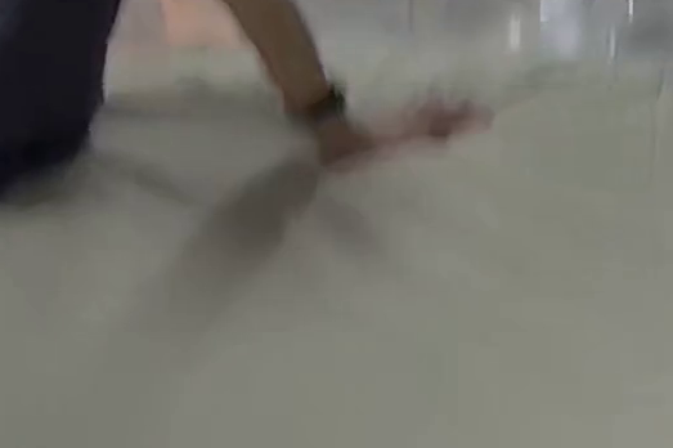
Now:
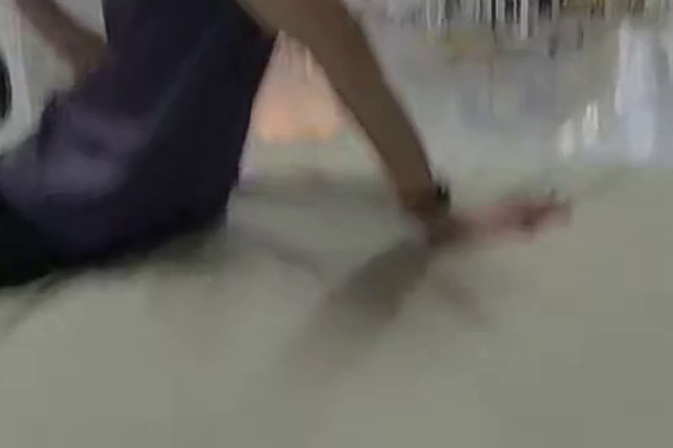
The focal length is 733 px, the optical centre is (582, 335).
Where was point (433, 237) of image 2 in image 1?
[325, 153]
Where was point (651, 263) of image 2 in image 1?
[584, 178]
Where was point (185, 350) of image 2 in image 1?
[21, 311]
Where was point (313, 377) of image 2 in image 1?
[165, 341]
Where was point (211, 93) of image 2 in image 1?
out of view
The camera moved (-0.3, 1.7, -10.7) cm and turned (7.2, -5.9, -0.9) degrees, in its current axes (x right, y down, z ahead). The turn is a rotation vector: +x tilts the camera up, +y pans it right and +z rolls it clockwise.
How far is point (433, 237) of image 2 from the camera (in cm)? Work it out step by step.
Same point in image 1: (325, 153)
Lens distortion: too large to triangulate
Depth by eye ≈ 71.1 cm
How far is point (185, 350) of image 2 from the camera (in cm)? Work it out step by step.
Same point in image 1: (21, 311)
Lens distortion: too large to triangulate
Depth by eye ≈ 50.1 cm
